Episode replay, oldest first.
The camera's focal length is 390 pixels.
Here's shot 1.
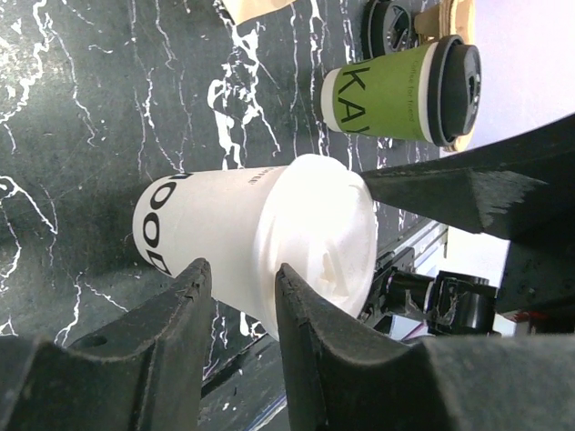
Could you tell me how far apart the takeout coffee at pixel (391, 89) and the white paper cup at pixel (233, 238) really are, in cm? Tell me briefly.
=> The distance is about 22.5 cm.
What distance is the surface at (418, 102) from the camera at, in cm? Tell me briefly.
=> It's 32.0 cm away.
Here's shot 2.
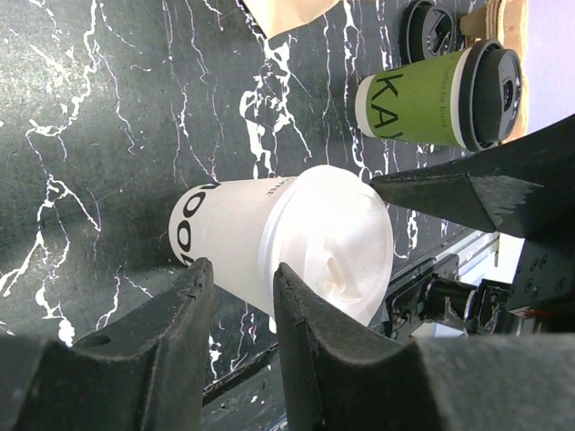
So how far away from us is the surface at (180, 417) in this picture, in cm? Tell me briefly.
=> Maybe 8.1 cm.
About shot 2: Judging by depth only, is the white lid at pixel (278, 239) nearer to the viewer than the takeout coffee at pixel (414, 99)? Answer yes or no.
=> yes
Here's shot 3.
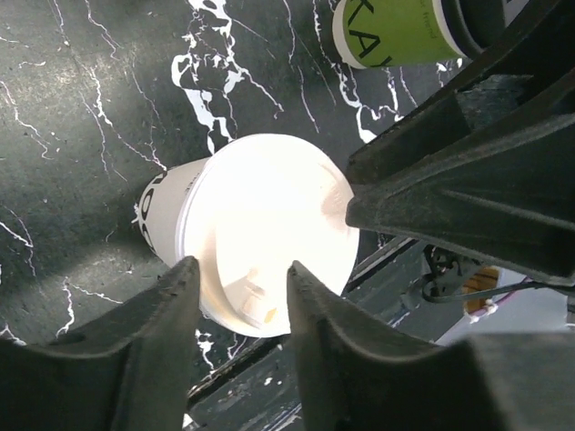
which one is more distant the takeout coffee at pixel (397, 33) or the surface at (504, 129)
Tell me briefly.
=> The takeout coffee at pixel (397, 33) is the farther one.
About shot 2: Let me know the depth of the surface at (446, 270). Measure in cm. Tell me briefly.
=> Around 59.9 cm.
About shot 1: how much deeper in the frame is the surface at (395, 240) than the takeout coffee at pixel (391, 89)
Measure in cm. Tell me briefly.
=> 25.9 cm farther.
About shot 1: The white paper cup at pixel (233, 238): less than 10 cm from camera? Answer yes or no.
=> no
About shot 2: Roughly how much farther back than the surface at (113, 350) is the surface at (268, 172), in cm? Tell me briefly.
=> by 25.3 cm
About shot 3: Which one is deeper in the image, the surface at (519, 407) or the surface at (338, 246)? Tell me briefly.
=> The surface at (338, 246) sits farther back.
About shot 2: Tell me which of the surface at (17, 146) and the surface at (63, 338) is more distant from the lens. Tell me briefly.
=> The surface at (63, 338), it's more distant.
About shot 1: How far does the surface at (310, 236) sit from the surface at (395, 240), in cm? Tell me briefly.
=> About 44.4 cm apart.
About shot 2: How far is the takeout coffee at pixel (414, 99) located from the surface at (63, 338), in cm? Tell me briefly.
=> I get 31.7 cm.
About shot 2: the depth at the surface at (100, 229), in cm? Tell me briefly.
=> The depth is 22.0 cm.
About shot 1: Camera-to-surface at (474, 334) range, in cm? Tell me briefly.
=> Close to 46.5 cm.
